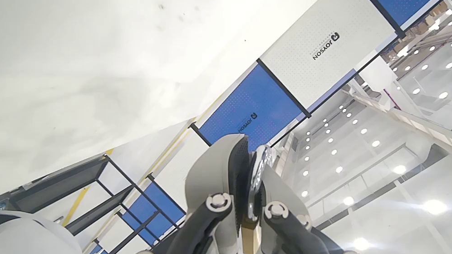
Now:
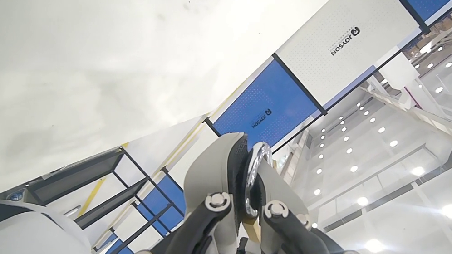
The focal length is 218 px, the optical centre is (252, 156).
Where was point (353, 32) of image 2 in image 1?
[333, 38]
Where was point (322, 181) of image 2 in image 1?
[309, 183]
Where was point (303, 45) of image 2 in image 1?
[286, 50]
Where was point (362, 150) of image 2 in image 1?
[346, 151]
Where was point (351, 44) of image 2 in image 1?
[332, 49]
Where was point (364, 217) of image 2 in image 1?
[351, 217]
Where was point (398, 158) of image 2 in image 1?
[380, 158]
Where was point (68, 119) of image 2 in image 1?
[69, 121]
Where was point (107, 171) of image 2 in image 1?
[91, 179]
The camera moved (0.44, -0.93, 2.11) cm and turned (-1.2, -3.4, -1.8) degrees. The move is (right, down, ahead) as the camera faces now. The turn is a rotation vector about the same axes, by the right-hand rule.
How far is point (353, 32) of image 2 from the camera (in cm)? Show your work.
In image 1: (333, 38)
Lens distortion: small
Corrected for the turn = (333, 38) rotated by (1.2, 3.4, 1.8) degrees = (353, 32)
Shift in x = 353 - 353 = 0 px, too small to triangulate
Depth ≈ 244.2 cm
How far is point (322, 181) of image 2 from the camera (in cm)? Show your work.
In image 1: (309, 183)
Lens distortion: small
Corrected for the turn = (309, 183) rotated by (1.2, 3.4, 1.8) degrees = (322, 181)
Shift in x = 322 - 322 = 0 px, too small to triangulate
Depth ≈ 672.5 cm
